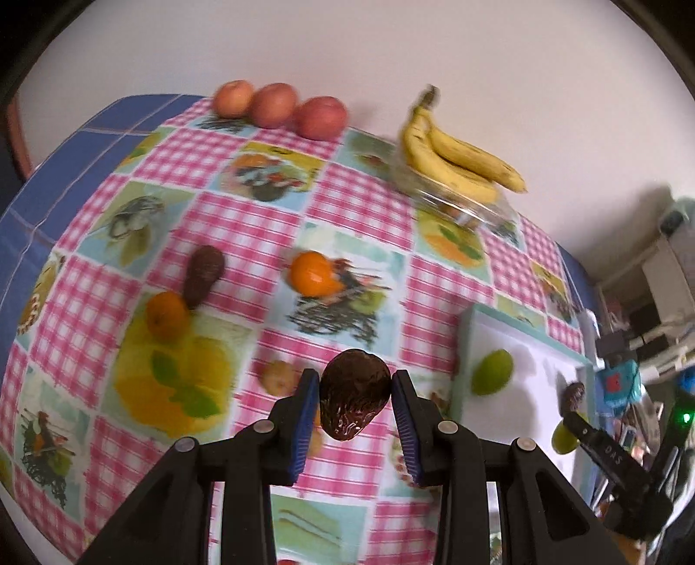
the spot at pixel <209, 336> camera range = 192mm
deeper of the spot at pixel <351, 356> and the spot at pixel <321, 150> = The spot at pixel <321, 150>
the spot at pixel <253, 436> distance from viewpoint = 68mm
